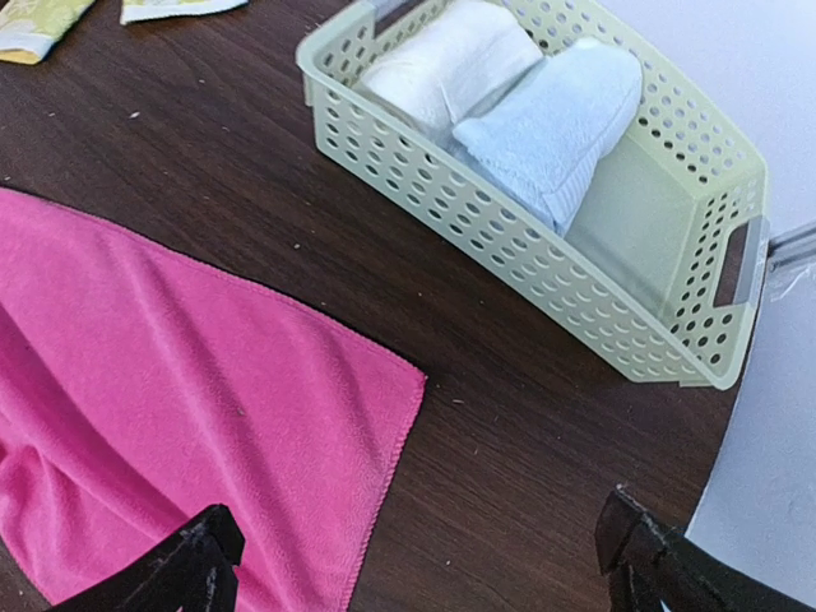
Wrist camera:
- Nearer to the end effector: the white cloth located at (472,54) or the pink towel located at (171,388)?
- the pink towel
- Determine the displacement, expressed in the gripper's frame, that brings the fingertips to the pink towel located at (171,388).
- 13.7 cm to the left; 4.1 cm down; 11.2 cm forward
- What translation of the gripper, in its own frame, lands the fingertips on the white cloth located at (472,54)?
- 3.4 cm to the right; 13.4 cm up; 21.6 cm forward
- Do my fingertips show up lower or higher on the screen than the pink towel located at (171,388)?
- lower
